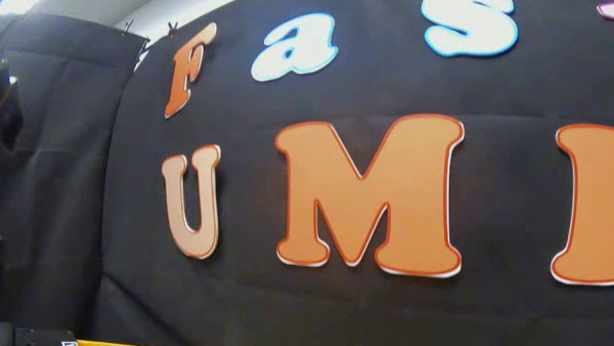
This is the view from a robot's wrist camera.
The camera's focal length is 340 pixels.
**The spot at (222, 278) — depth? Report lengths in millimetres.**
773 mm

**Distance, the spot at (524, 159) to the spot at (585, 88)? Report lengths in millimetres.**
198 mm

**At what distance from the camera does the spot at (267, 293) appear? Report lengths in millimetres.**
700 mm

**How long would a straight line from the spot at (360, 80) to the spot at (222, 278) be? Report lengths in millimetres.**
594 mm

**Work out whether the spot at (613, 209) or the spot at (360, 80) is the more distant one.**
the spot at (360, 80)

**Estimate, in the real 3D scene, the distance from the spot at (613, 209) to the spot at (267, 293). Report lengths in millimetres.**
710 mm

